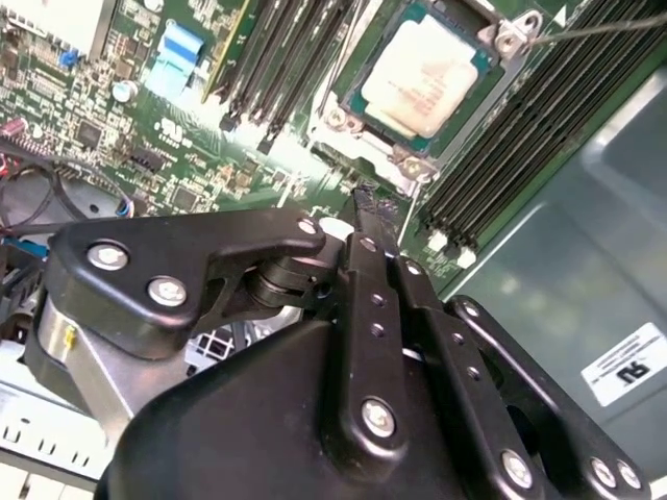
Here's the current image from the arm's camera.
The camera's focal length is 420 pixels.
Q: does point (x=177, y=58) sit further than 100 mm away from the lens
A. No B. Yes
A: B
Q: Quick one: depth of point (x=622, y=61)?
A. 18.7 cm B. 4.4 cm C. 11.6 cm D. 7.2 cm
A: A
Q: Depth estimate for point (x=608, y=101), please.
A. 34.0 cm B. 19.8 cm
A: B
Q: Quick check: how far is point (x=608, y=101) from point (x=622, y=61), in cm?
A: 1.8 cm
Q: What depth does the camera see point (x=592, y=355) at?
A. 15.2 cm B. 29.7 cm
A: A
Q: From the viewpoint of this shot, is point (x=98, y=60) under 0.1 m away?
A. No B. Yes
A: A
